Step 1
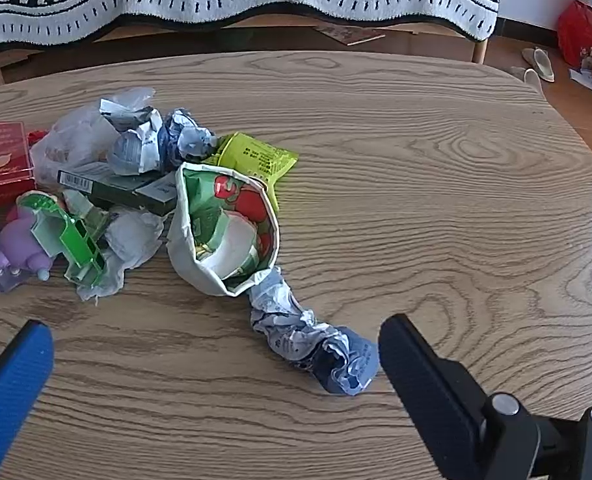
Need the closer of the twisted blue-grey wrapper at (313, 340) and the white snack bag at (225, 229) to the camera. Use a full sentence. Looking at the twisted blue-grey wrapper at (313, 340) and the white snack bag at (225, 229), the camera sits closer to the twisted blue-grey wrapper.
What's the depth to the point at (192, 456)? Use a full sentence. The range from the camera to the point at (192, 456) is 7.9 inches.
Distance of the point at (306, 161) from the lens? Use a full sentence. From the viewpoint of this photo, the point at (306, 161) is 14.0 inches away.
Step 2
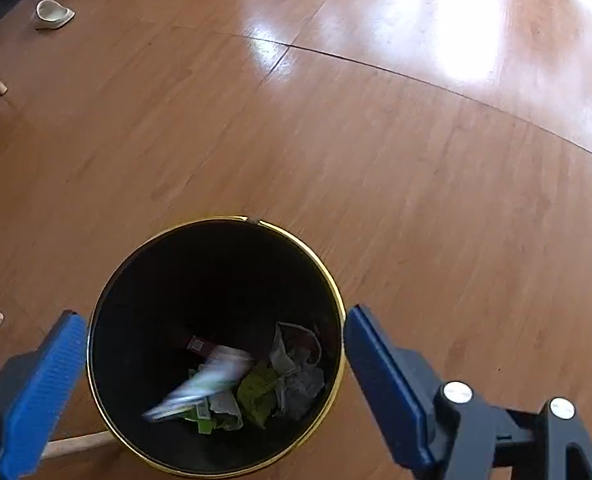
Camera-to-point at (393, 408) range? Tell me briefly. The point at (393, 408) is at a depth of 3.4 inches.
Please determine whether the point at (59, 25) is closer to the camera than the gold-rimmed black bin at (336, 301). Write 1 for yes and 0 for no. 0
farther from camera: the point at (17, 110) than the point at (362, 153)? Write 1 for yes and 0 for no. 1
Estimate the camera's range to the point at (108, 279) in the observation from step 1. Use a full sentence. The range from the camera to the point at (108, 279) in the observation from step 1 is 10.3 inches.
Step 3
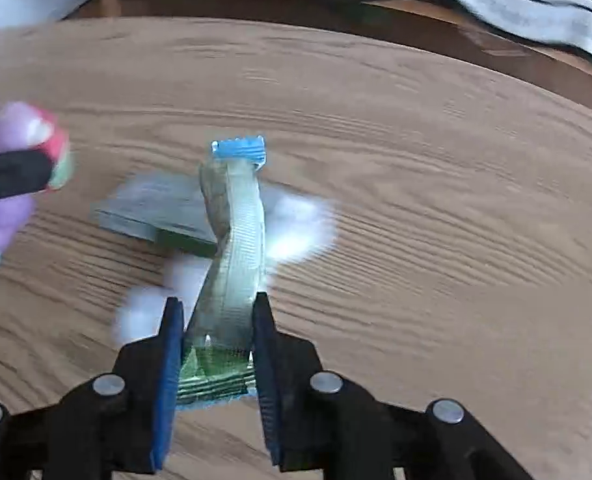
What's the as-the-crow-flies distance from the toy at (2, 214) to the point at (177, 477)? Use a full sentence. Going straight from the toy at (2, 214) to the point at (177, 477) covers 5.6 inches.
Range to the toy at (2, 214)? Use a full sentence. The distance between the lens and the toy at (2, 214) is 4.6 inches.
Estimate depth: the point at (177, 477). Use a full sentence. The camera sees the point at (177, 477) at a depth of 6.3 inches.
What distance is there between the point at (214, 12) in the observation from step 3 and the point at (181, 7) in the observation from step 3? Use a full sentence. The estimated distance from the point at (181, 7) in the observation from step 3 to the point at (214, 12) in the observation from step 3 is 5.4 inches.
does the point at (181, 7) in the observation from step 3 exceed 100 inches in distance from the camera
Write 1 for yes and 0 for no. 0
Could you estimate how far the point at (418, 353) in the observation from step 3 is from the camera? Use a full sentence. The distance from the camera to the point at (418, 353) in the observation from step 3 is 8.0 inches.
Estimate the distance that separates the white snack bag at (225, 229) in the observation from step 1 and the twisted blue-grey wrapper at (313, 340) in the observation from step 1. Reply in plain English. Straight-line distance, the white snack bag at (225, 229) in the observation from step 1 to the twisted blue-grey wrapper at (313, 340) in the observation from step 1: 3.6 inches.
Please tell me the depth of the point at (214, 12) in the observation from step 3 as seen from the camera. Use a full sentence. From the lens, the point at (214, 12) in the observation from step 3 is about 51.7 inches away.
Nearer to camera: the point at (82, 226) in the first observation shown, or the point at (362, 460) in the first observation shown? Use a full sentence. Of the point at (82, 226) in the first observation shown and the point at (362, 460) in the first observation shown, the lower depth value goes to the point at (362, 460) in the first observation shown.
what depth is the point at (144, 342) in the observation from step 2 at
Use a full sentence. From the look of it, the point at (144, 342) in the observation from step 2 is 17.1 inches from the camera.
